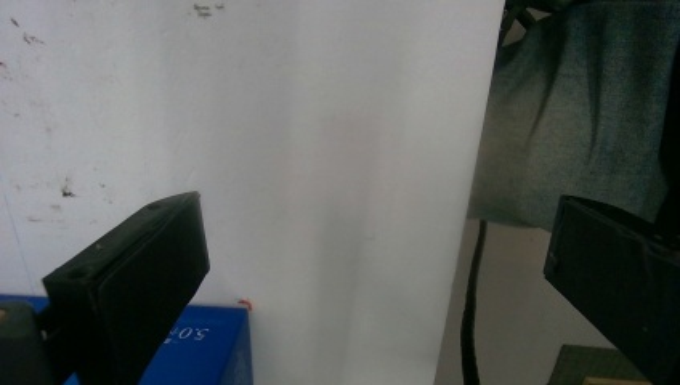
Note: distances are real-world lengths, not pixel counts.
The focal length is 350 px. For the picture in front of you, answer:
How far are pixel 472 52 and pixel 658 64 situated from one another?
0.198 m

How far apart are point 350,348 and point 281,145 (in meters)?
0.160

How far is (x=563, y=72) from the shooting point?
316mm

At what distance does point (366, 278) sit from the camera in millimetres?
241

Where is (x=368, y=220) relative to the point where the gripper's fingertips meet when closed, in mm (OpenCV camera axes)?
(8, 11, 114)

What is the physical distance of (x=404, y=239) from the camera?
231mm

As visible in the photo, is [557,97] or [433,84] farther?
[557,97]

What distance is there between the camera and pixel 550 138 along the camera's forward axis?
1.037 feet

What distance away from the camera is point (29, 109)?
20.5 cm

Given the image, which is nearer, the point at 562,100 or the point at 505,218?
the point at 562,100

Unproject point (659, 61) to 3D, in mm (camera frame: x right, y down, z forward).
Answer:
(253, -104, 274)

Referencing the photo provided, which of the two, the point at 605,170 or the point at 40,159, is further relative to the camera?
the point at 605,170

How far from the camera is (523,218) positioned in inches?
13.77

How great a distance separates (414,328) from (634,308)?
0.202 metres

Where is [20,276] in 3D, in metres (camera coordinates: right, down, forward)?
(-0.224, 0.059, 0.242)

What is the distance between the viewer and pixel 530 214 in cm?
34.1

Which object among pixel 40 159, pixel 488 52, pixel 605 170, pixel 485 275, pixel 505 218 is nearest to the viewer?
pixel 488 52

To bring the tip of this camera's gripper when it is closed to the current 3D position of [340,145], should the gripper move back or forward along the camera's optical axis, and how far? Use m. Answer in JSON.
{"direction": "forward", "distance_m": 0.098}

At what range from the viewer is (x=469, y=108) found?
0.204 meters

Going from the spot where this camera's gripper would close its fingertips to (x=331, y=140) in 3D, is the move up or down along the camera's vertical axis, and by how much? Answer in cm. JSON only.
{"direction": "up", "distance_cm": 3.9}

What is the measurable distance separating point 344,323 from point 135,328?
20.4cm

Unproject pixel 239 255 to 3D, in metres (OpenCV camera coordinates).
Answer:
(-0.068, 0.043, 0.236)

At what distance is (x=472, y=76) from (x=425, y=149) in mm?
49

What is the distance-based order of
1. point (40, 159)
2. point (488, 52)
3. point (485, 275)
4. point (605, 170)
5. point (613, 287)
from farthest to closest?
1. point (485, 275)
2. point (605, 170)
3. point (40, 159)
4. point (488, 52)
5. point (613, 287)

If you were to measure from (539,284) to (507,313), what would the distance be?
0.122m

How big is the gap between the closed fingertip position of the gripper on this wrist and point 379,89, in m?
0.111

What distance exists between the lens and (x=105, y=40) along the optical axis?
0.192 m
